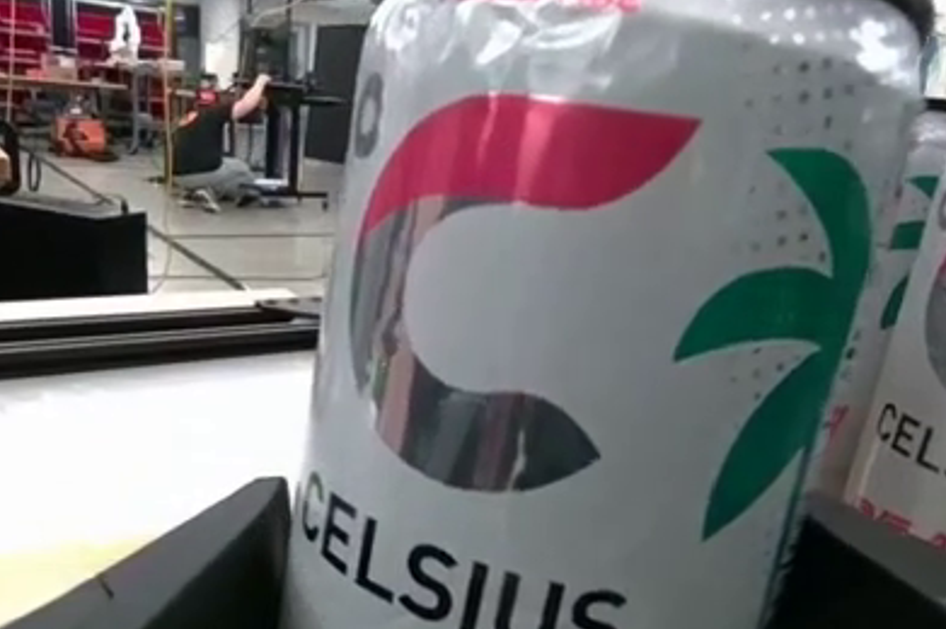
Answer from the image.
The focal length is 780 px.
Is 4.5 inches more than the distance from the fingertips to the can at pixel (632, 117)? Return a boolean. True
